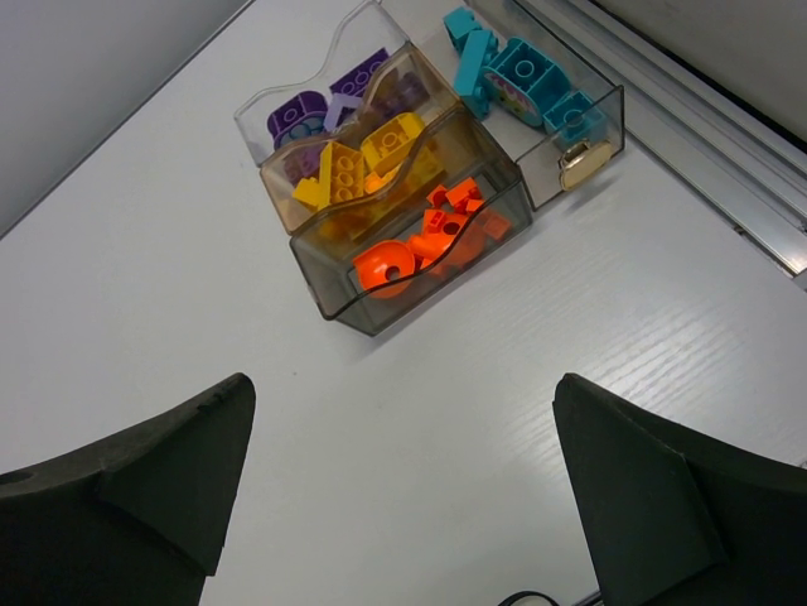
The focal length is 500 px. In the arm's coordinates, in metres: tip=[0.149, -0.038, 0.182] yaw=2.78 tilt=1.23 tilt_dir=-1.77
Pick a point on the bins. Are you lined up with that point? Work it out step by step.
Bins: at (330, 292)
Spot straight below the gripper: (531, 439)
Offset right in the picture ~ -0.129 m
Offset up in the picture ~ 0.108 m
Picture right, in the arm's axes = (cos(yaw), sin(yaw)) = (cos(2.78), sin(2.78)) = (-0.935, 0.354)
Picture up, in the arm's axes = (-sin(yaw), cos(yaw)) = (-0.354, -0.935)
Move = offset right * picture right + offset up * picture up = -0.129 * (-0.935, 0.354) + 0.108 * (-0.354, -0.935) = (0.082, -0.147) m
Goal = tip + move = (0.149, -0.038) + (0.082, -0.147) = (0.231, -0.185) m
Length of the move = sqrt(0.082**2 + (-0.147)**2) = 0.168 m
Lined up (within 0.02 m)? 0.168 >= 0.02, so no
